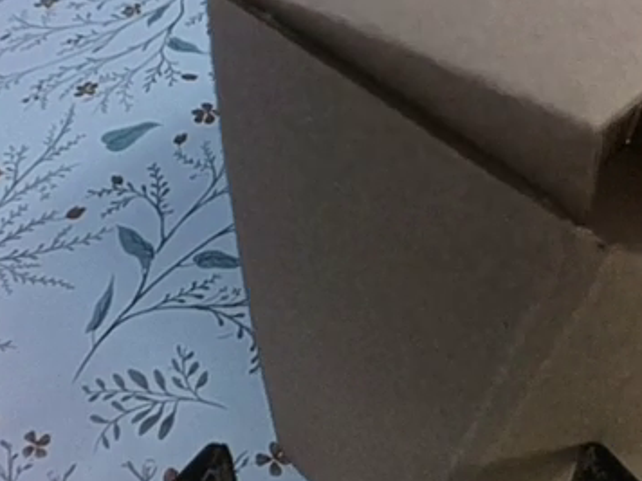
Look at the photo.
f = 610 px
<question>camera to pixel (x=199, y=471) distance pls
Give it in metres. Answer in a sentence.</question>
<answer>The distance between the lens and pixel (x=199, y=471) is 0.089 metres.</answer>
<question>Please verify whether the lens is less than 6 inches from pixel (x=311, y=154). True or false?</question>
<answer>true</answer>
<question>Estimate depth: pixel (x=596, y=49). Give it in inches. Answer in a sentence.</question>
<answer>The camera sees pixel (x=596, y=49) at a depth of 2.3 inches.</answer>
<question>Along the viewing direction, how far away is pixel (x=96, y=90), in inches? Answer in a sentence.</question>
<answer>The depth of pixel (x=96, y=90) is 13.6 inches.</answer>
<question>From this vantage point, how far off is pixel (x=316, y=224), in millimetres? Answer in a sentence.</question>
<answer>From the viewpoint of this photo, pixel (x=316, y=224) is 96 millimetres away.</answer>
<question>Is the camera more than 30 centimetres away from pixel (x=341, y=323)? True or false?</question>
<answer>false</answer>
